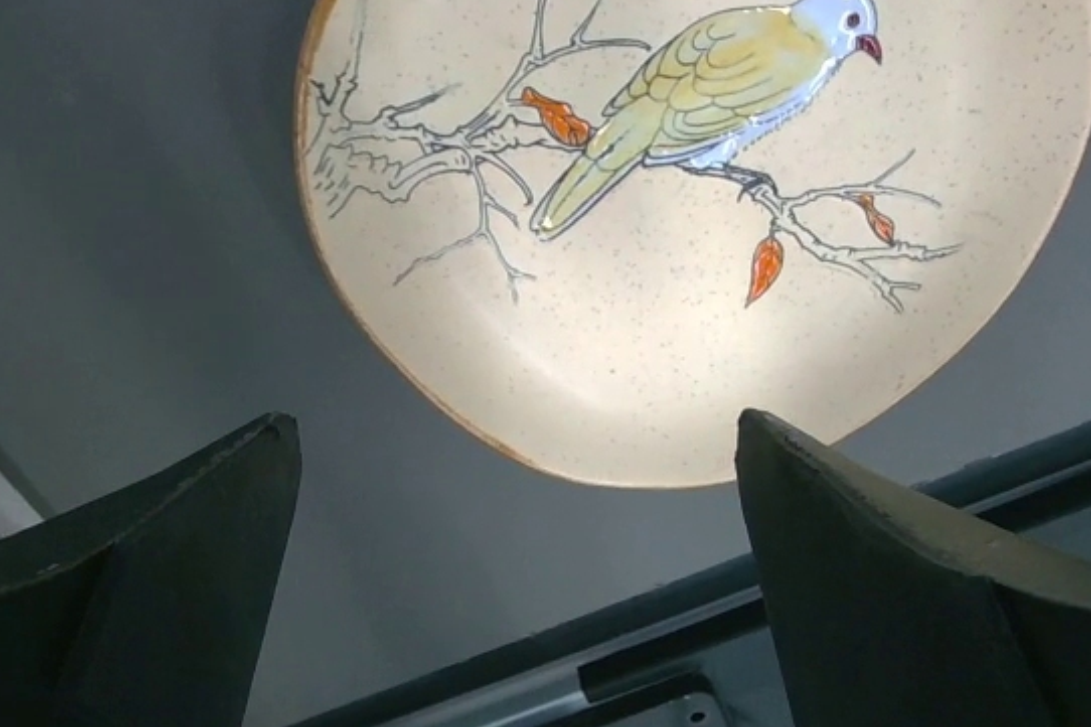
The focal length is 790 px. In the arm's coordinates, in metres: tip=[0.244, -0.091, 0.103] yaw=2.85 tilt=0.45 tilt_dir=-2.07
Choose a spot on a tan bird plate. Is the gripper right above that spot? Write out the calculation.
Tan bird plate: pixel (685, 137)
Where the gripper would land: (488, 281)
Offset right in the picture ≈ 0.053 m
Offset up in the picture ≈ 0.038 m
Picture right, in the arm's axes = (cos(yaw), sin(yaw)) = (cos(2.85), sin(2.85)) = (-0.958, 0.287)
Picture up, in the arm's axes = (-sin(yaw), cos(yaw)) = (-0.287, -0.958)
Move = offset right · picture right + offset up · picture up = 0.053 · (-0.958, 0.287) + 0.038 · (-0.287, -0.958) = (-0.062, -0.021) m
Target = tip + move = (0.244, -0.091) + (-0.062, -0.021) = (0.182, -0.112) m
Length of the move = √((-0.062)² + (-0.021)²) = 0.065 m
Lined up (within 0.02 m)? 0.065 ≥ 0.02, so no
